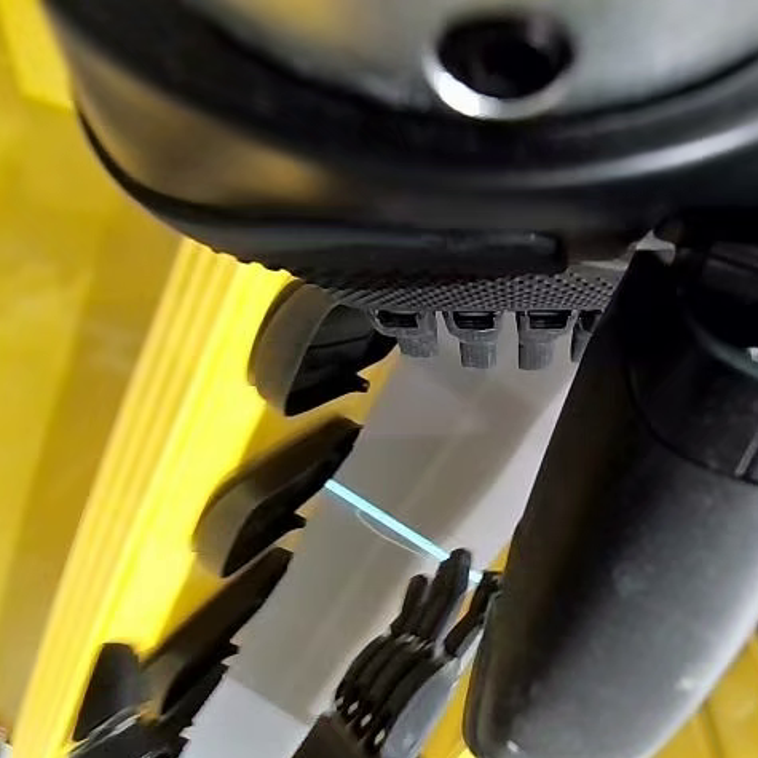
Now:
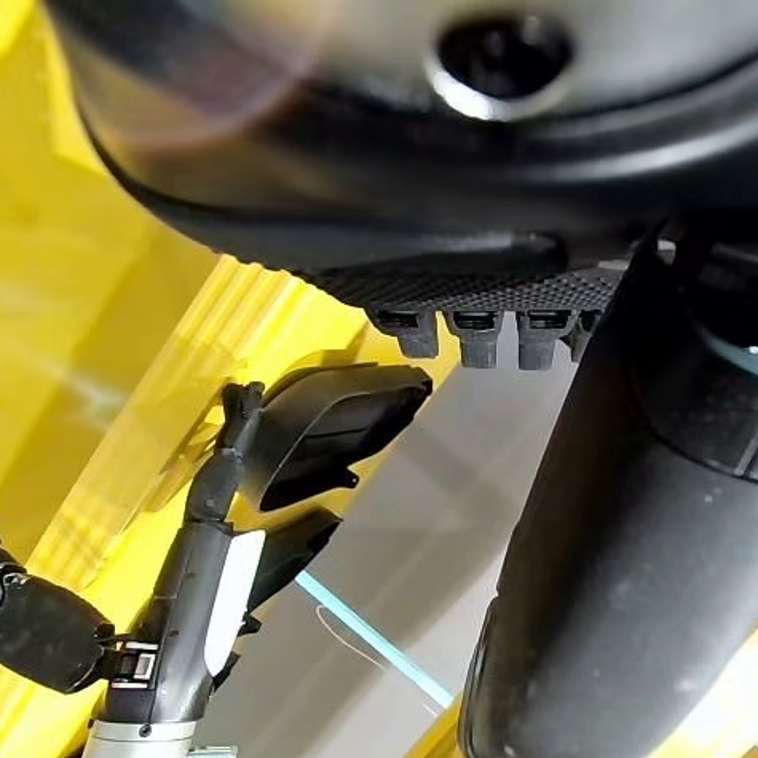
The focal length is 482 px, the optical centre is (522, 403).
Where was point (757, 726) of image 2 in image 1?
hidden
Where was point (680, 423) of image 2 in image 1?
on the gripper
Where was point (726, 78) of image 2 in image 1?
on the gripper
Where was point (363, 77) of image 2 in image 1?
on the gripper
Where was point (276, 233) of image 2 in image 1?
on the gripper
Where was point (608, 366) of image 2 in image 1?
on the gripper
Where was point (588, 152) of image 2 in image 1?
on the gripper
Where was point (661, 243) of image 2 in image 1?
on the gripper
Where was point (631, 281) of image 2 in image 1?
on the gripper
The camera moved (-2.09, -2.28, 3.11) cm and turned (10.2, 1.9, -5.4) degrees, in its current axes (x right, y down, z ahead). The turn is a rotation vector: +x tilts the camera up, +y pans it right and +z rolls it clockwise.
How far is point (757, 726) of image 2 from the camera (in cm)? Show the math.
Same point in image 1: hidden, so can't triangulate
Depth: about 31.0 cm
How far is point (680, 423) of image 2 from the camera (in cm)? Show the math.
Same point in image 1: it moves with the camera, so can't triangulate
Depth: about 5.6 cm
